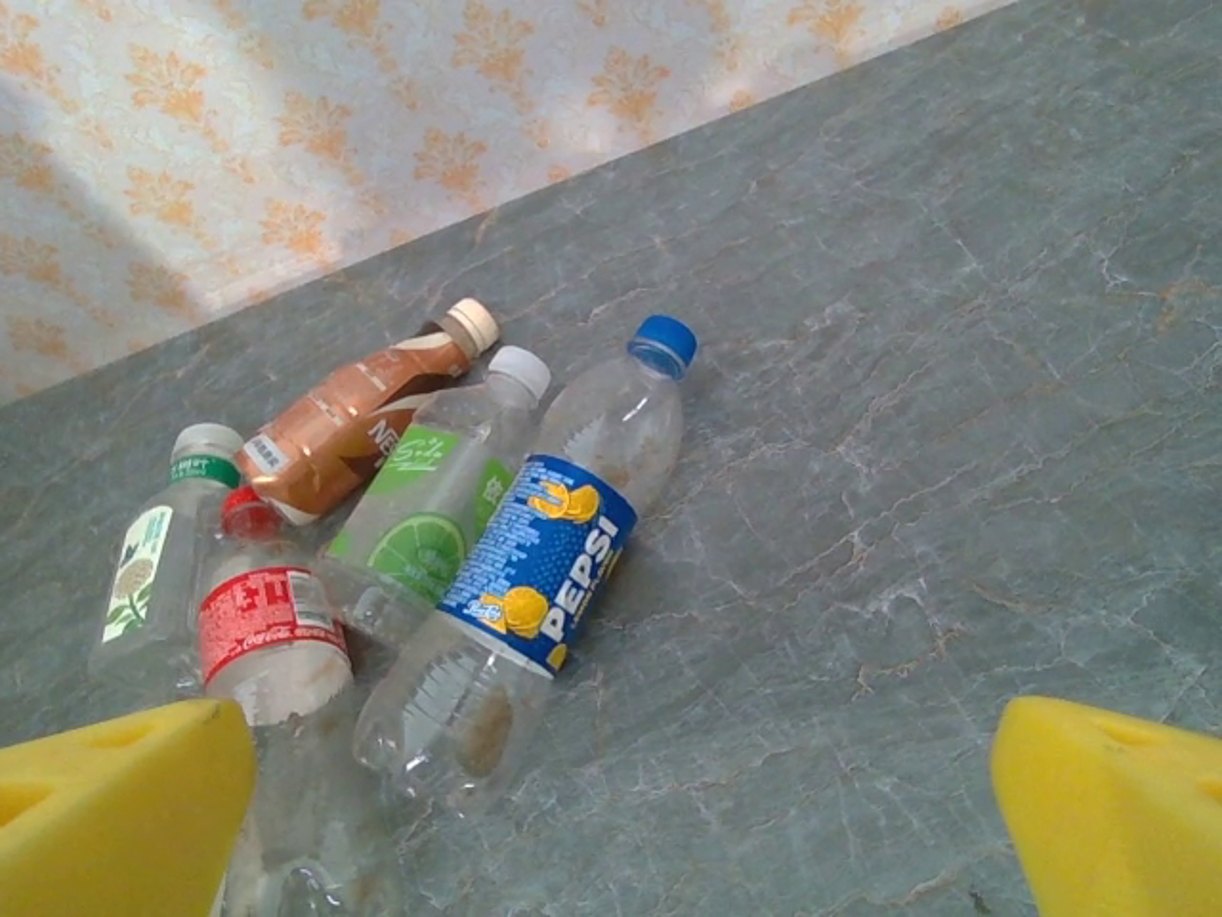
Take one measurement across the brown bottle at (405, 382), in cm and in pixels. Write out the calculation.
True size ~ 16.4 cm
Edges: (262, 495), (492, 315)
Size in the image = sqrt((492 - 262)**2 + (495 - 315)**2) = 292 px
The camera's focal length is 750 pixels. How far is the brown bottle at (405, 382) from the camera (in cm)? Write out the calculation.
Depth = focal length * true size / size in the image = 750 * 16.4 / 292 = 42.1 cm
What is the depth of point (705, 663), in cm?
30.5
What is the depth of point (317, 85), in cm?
50.3
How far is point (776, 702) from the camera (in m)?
0.285
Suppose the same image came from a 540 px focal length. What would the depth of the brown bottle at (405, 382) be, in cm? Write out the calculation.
Depth = focal length * true size / size in the image = 540 * 16.4 / 292 = 30.3 cm
